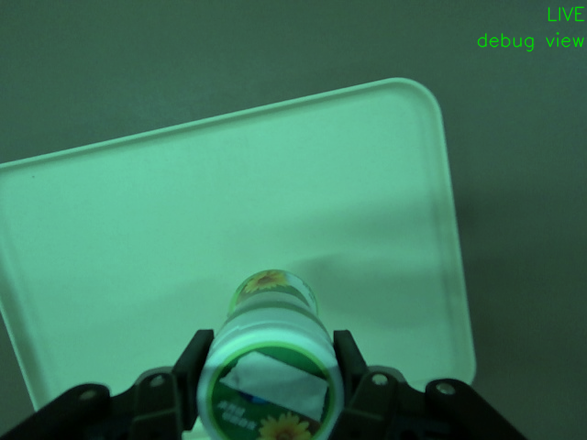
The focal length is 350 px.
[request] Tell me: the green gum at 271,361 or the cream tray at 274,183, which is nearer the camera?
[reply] The green gum
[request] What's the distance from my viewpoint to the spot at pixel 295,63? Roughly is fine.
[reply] 27cm
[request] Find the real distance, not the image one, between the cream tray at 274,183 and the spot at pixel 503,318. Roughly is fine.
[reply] 22cm
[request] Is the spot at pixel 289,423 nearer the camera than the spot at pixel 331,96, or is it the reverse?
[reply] The spot at pixel 289,423
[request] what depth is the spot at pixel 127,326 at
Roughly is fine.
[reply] 31cm
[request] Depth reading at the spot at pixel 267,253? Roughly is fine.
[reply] 29cm
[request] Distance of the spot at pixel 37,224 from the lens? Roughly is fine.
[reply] 30cm
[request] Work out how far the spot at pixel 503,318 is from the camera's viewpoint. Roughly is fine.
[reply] 30cm
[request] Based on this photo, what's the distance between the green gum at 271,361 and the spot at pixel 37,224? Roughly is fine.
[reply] 28cm
